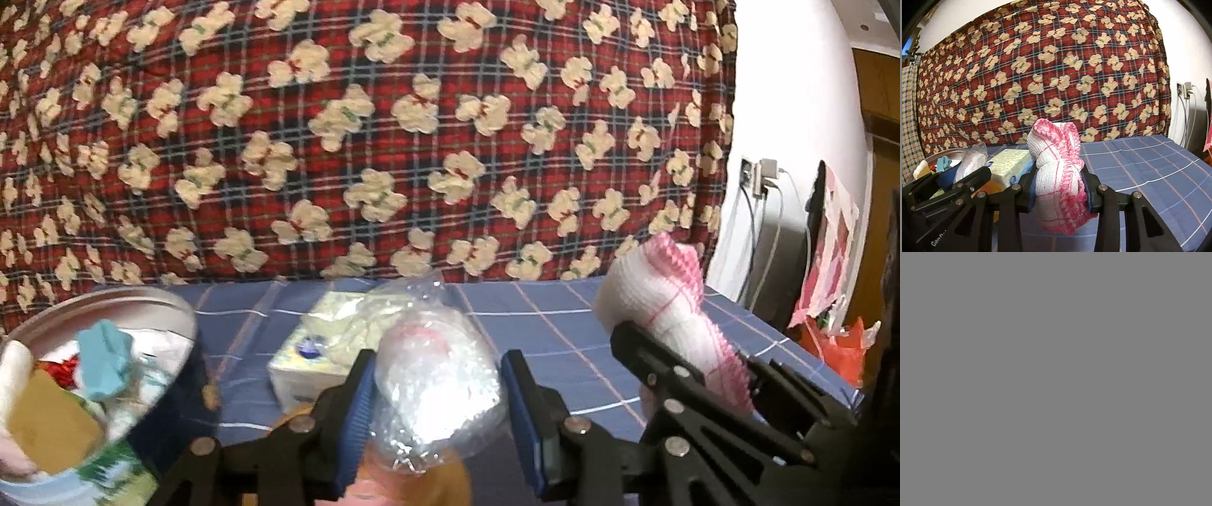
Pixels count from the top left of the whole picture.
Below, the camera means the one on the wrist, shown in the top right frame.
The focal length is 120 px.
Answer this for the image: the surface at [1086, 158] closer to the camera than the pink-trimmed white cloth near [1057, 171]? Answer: No.
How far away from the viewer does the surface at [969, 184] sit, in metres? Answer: The surface at [969, 184] sits about 0.083 m away.
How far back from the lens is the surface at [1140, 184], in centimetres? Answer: Looks like 20.8 cm.
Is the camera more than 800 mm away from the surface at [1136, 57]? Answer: No.
